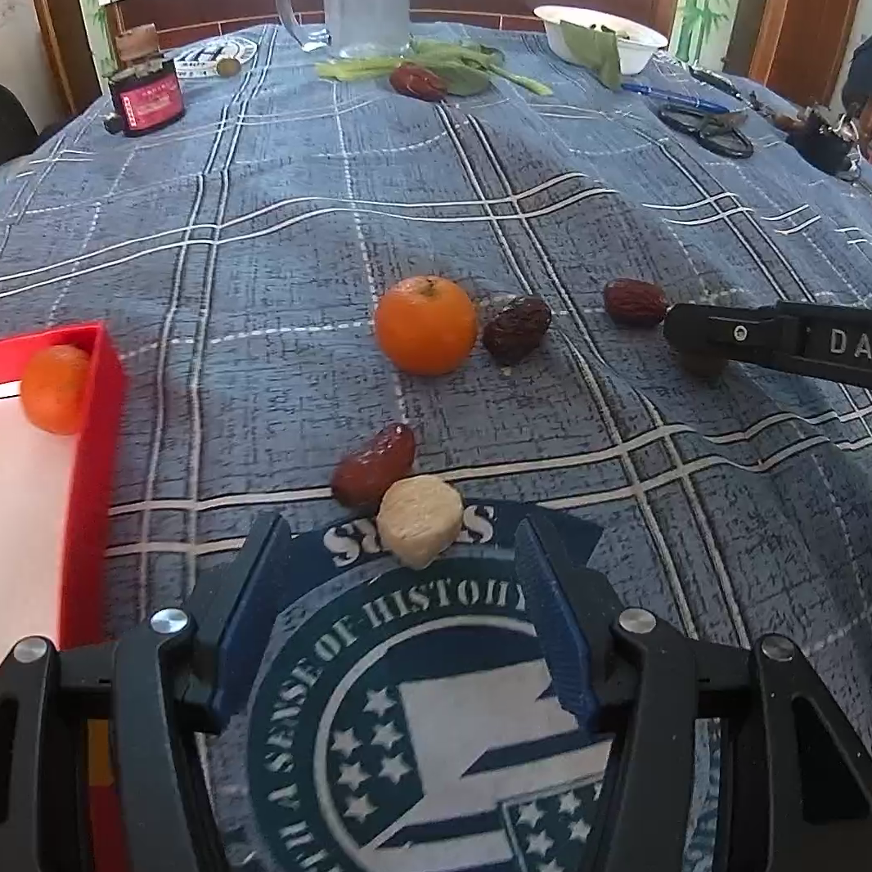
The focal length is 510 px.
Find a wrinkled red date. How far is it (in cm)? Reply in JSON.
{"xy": [374, 464], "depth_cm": 14.4}
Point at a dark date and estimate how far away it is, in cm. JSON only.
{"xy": [517, 327], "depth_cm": 17.2}
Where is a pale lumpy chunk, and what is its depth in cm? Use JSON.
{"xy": [420, 521], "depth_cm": 13.1}
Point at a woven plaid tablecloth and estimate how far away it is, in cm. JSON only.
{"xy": [285, 232], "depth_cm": 23.1}
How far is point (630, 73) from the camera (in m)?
0.421
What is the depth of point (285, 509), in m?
0.147
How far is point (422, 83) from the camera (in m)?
0.334
